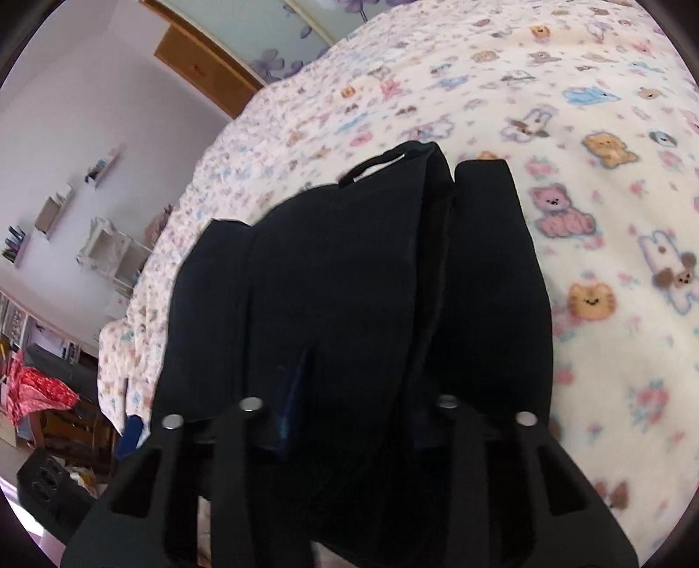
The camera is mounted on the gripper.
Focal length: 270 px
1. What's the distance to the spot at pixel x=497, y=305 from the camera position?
3.6 inches
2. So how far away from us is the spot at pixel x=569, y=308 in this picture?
3.1 inches
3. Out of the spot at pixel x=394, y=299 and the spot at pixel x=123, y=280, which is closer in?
the spot at pixel x=394, y=299
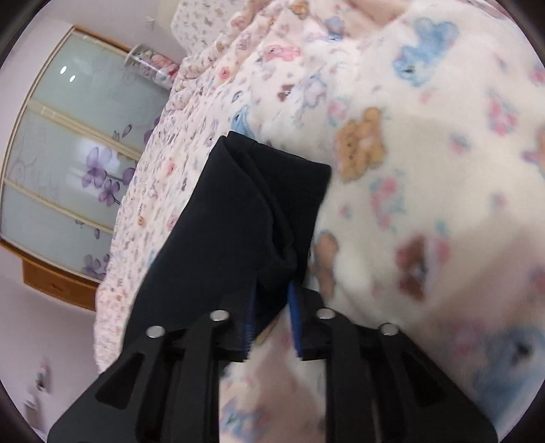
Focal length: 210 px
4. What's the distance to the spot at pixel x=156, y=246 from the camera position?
12.0 inches
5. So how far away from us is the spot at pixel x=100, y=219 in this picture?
65.4 inches
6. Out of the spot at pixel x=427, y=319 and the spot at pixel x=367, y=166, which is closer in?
the spot at pixel x=427, y=319
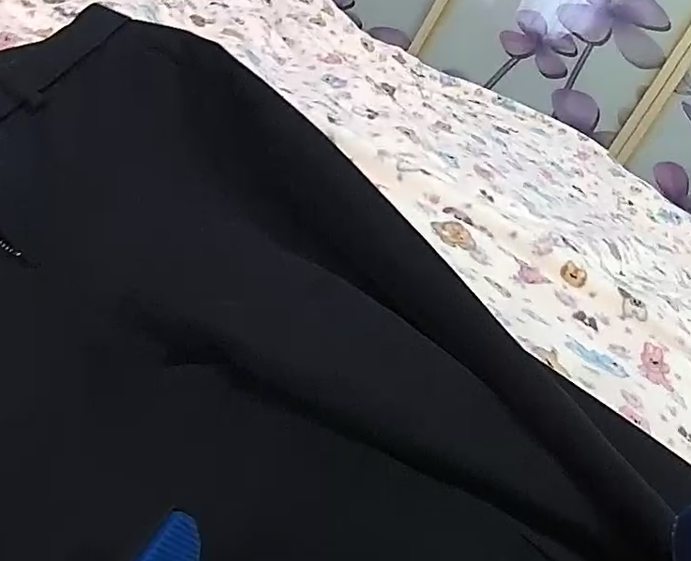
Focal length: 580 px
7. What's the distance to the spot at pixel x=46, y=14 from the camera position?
18.2 inches
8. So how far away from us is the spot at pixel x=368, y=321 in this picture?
9.2 inches
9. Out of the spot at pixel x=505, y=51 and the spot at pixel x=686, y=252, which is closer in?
the spot at pixel x=686, y=252
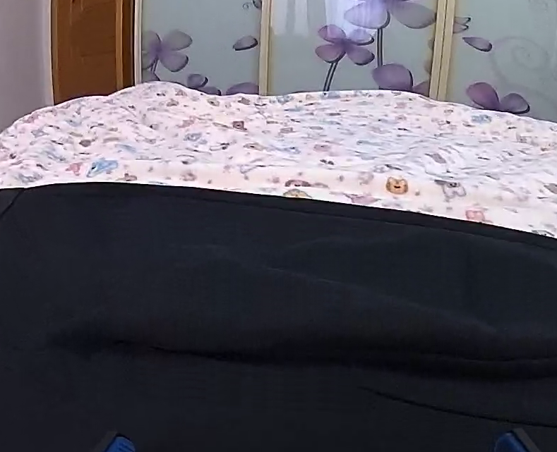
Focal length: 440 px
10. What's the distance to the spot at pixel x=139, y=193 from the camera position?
16.3 inches
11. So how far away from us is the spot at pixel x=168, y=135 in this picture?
28.3 inches
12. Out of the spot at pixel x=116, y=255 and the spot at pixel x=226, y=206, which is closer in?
the spot at pixel x=116, y=255
